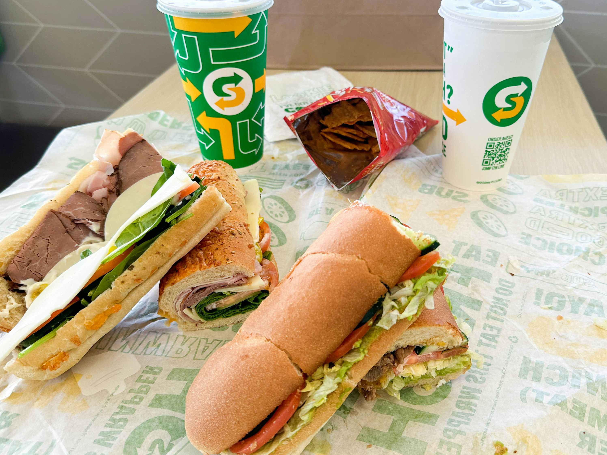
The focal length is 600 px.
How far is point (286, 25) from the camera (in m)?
0.635
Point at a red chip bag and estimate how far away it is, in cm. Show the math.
Position in the image: (356, 132)
Edge pixels: (298, 138), (437, 121)
Size in pixels = sqrt((437 - 298)^2 + (138 - 121)^2) = 140 px
Real size ≈ 11.9 cm
Distance from the camera = focal length * real size / size in pixels = 600 * 11.9 / 140 = 51.0 cm
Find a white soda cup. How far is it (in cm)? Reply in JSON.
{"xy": [490, 80], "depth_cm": 43.4}
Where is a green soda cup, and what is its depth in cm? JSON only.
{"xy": [222, 63], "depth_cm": 46.2}
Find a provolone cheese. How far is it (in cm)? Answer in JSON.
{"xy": [81, 272], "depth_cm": 35.6}
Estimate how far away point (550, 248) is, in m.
0.431
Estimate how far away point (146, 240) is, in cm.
36.7
